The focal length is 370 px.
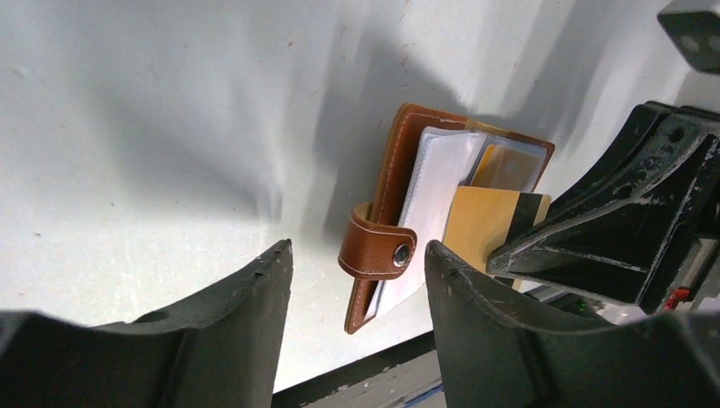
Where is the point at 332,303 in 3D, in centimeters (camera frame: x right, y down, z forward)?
(-1.7, 5.4, 20.1)

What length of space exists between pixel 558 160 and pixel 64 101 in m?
0.28

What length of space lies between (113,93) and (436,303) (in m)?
0.12

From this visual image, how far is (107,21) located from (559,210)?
0.704 ft

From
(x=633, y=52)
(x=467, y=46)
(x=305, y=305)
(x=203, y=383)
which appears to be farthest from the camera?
(x=633, y=52)

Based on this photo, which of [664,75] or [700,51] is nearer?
[700,51]

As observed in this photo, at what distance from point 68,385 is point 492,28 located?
193 millimetres

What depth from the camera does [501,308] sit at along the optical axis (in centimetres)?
8.0

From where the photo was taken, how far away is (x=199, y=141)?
0.408 ft

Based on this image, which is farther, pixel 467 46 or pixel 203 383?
pixel 467 46

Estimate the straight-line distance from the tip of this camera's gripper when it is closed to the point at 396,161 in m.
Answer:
0.04

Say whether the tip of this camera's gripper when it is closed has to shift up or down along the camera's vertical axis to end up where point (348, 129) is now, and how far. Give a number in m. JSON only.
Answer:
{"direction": "up", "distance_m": 0.051}

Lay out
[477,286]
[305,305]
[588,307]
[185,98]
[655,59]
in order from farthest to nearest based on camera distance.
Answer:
1. [588,307]
2. [655,59]
3. [305,305]
4. [185,98]
5. [477,286]

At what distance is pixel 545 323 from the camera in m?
0.07

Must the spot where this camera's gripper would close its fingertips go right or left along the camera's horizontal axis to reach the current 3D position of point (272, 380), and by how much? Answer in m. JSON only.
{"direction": "left", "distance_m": 0.026}

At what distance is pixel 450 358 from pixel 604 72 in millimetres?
237

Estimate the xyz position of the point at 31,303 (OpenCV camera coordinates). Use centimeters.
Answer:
(-10.9, 3.3, 11.9)

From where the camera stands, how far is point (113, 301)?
0.437 feet

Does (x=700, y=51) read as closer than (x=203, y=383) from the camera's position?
No

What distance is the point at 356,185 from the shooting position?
0.17 metres

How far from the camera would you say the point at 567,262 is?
0.21 metres

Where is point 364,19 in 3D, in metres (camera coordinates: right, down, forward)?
(0.001, -0.069, 0.136)

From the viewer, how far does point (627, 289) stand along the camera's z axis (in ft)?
0.65

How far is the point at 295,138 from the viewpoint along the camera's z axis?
143 millimetres

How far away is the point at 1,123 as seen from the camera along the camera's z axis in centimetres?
9.5

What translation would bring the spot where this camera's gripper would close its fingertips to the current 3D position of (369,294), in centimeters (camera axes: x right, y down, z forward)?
(0.5, 2.3, 2.1)

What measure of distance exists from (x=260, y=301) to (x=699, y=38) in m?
0.23
